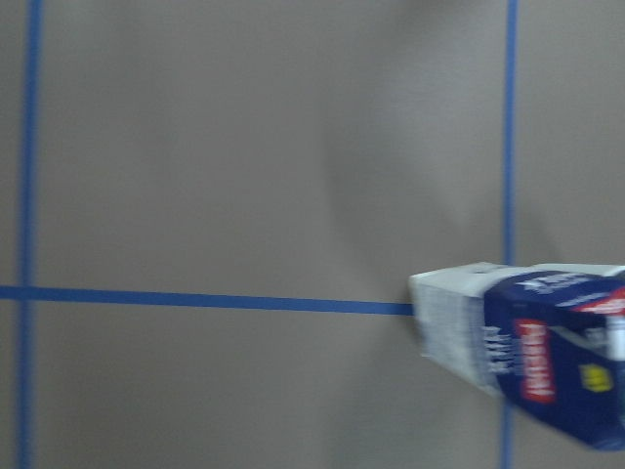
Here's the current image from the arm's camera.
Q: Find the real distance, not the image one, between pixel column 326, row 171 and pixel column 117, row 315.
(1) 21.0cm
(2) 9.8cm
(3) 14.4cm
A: 1
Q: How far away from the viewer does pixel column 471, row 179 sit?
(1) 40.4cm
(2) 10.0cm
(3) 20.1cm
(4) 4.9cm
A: 1
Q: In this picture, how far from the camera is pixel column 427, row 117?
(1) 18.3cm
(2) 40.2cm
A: 2
